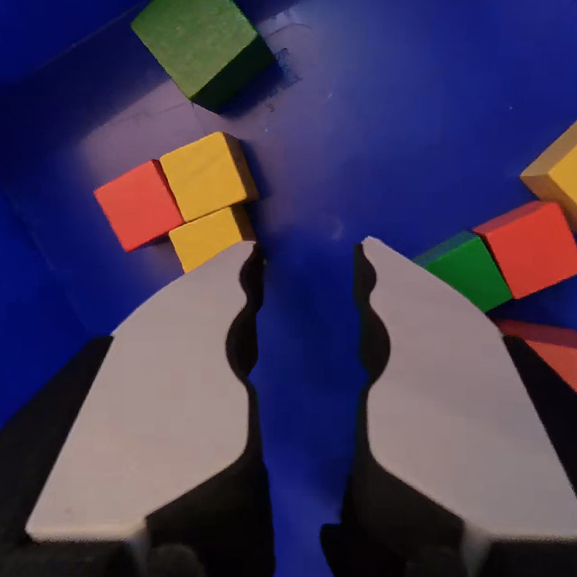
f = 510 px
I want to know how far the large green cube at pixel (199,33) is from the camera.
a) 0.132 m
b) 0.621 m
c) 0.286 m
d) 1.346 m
a)
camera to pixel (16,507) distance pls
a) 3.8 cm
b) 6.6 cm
b)
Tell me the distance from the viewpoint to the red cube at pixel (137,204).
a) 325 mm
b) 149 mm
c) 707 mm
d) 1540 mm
b)
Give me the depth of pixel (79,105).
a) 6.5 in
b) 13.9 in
a)
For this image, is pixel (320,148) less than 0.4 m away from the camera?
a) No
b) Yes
b)
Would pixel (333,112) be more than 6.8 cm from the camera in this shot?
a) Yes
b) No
a)
